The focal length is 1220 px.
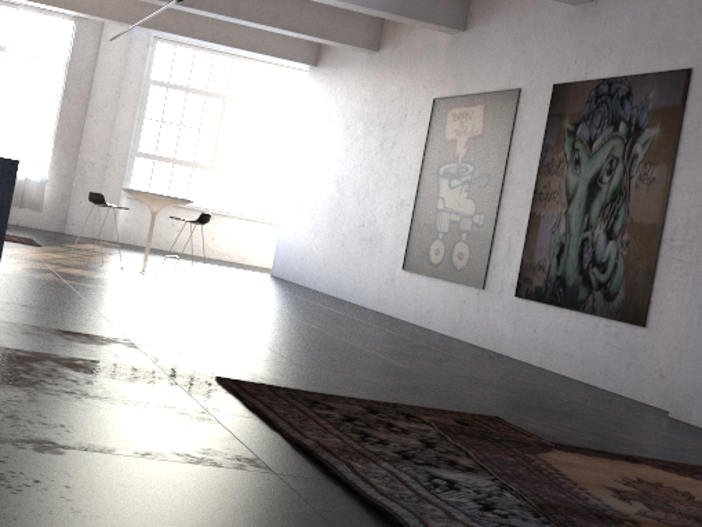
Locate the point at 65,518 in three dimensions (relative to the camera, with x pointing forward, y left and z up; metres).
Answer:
(3.24, 0.76, -0.67)

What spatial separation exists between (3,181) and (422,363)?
11.8ft

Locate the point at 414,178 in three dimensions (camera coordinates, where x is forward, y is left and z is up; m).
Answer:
(14.98, -0.77, 1.04)

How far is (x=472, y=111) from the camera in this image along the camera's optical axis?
1369 centimetres

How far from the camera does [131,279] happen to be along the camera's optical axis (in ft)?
42.1

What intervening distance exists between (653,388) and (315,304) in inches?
219

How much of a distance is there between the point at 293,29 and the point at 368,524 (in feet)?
43.8

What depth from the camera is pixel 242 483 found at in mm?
4072

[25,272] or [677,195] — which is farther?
[25,272]

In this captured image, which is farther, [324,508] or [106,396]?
[106,396]

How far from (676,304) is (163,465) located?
6315 millimetres

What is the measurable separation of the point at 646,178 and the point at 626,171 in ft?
1.03

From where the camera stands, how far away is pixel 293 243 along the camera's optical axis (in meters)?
19.3

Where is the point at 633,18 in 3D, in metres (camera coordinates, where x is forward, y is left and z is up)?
(10.82, -2.50, 2.17)

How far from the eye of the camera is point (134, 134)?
21.7 m

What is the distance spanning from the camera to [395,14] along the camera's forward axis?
550 inches

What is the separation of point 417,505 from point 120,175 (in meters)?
18.0

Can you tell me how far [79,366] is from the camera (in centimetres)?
598

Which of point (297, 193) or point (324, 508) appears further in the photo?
point (297, 193)

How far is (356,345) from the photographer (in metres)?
10.0

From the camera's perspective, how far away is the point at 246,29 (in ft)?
63.1

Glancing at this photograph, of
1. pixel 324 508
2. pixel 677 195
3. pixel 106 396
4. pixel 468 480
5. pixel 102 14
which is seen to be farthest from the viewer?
pixel 102 14

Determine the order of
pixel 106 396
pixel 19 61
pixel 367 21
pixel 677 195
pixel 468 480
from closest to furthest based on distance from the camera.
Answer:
pixel 468 480, pixel 106 396, pixel 677 195, pixel 367 21, pixel 19 61
